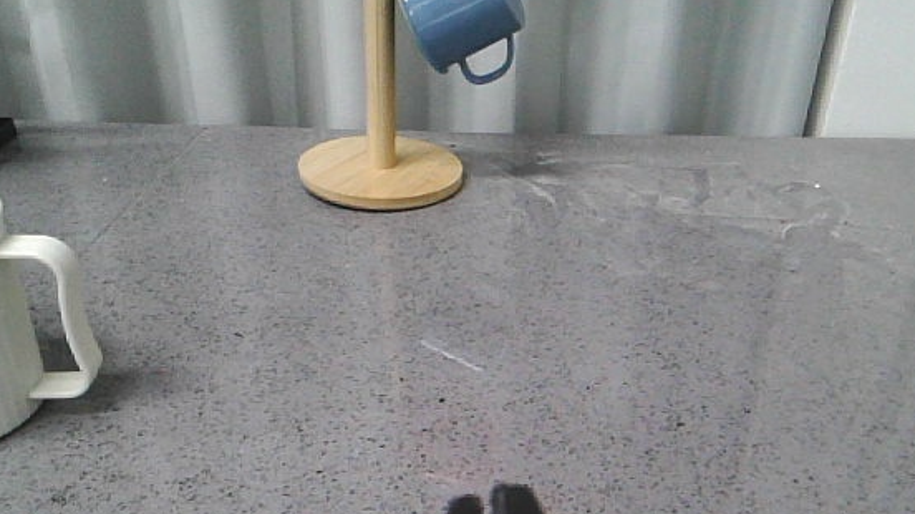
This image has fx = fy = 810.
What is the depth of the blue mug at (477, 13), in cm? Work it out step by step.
True size ≈ 7.4 cm
Opposite edges: (415, 34), (519, 0)
Size in the image = √((519 - 415)² + (34 - 0)²) = 109 px
Depth = focal length · true size / size in the image = 810 · 7.4 / 109 = 55.0 cm
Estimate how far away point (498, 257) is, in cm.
52.7
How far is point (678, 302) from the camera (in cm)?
48.3
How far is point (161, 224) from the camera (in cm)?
55.5
